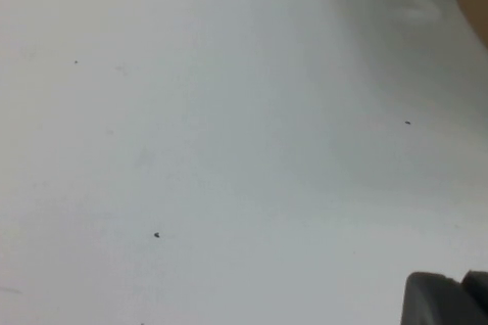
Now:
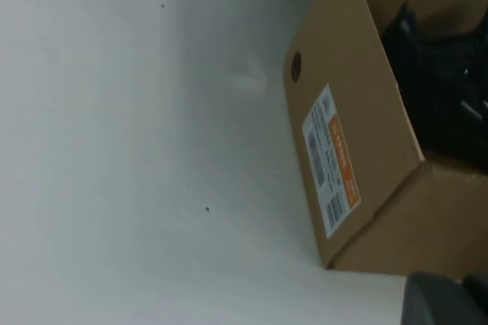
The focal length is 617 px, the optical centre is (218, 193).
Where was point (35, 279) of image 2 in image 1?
[220, 195]
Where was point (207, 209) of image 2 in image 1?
[408, 123]
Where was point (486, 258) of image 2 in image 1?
out of view
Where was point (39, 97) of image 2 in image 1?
[193, 43]
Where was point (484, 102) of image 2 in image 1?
out of view
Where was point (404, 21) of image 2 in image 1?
out of view
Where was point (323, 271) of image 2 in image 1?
out of view
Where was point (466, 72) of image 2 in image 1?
out of view
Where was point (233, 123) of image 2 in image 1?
[412, 46]
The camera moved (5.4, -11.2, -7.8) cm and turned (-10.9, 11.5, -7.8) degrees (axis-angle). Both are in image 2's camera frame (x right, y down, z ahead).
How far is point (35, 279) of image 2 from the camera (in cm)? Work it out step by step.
Same point in image 1: (220, 195)
Lens distortion: small
Without the rotation = (220, 195) rotated by (10.9, -11.5, 7.8) degrees = (101, 67)
Disparity in y = 67 − 279 = -212 px
Pixels from centre = 67 − 193 = -126 px
Depth = (focal length × move down − pixels from centre × move ahead) / disparity = (617 × (-11.2) − (-126) × (-7.8)) / (-212) = (-6910.4 − 982.8) / (-212) = -7893.2 / (-212) = 37.2 cm
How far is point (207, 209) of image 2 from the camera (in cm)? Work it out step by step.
Same point in image 1: (408, 123)
Lens distortion: small
Without the rotation = (408, 123) rotated by (10.9, -11.5, 7.8) degrees = (299, 24)
Disparity in y = 24 − 209 = -185 px
Pixels from centre = 24 − 193 = -169 px
Depth = (focal length × move down − pixels from centre × move ahead) / disparity = (617 × (-11.2) − (-169) × (-7.8)) / (-185) = (-6910.4 − 1318.2) / (-185) = -8228.6 / (-185) = 44.5 cm
